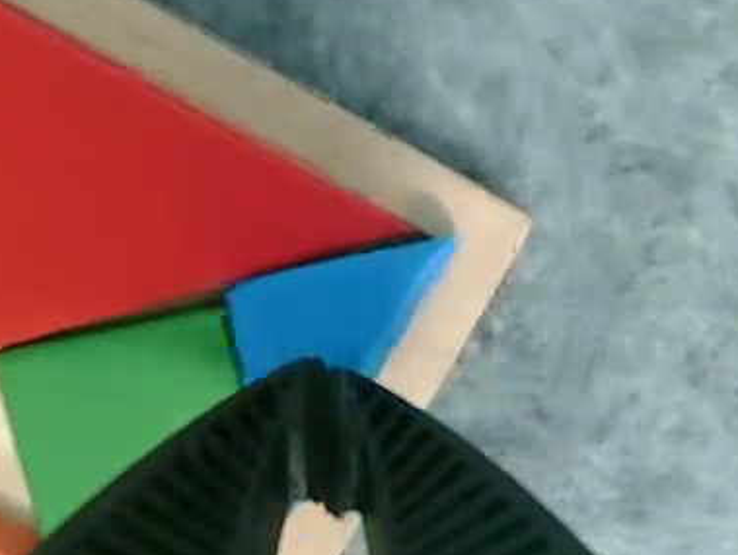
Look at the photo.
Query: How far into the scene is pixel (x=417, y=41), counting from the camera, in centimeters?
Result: Maybe 13 cm.
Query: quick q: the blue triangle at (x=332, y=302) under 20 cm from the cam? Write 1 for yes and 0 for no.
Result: 1
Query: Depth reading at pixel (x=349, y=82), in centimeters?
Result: Somewhere near 13 cm.
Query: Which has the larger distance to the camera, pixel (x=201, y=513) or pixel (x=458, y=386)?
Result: Pixel (x=458, y=386) is more distant.
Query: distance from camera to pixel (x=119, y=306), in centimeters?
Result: It's roughly 13 cm from the lens.
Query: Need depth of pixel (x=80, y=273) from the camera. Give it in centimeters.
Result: Estimated at 12 cm.
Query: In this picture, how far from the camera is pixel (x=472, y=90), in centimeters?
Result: 13 cm.
